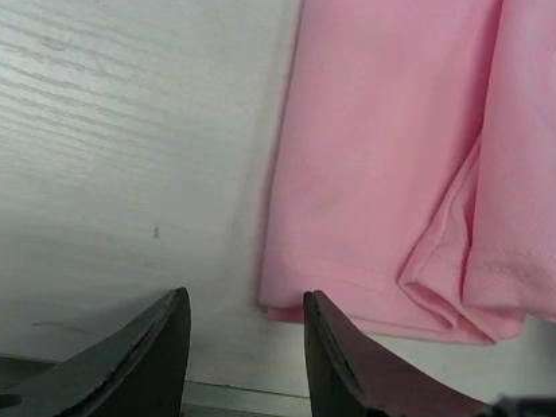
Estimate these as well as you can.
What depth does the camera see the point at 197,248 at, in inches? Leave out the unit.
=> 6.2
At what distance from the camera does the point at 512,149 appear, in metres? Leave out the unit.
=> 0.183
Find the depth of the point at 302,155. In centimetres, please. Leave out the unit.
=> 16.8
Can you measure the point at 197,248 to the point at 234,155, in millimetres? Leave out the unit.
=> 30
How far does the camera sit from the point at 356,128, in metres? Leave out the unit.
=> 0.176
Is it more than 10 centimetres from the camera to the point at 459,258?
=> Yes
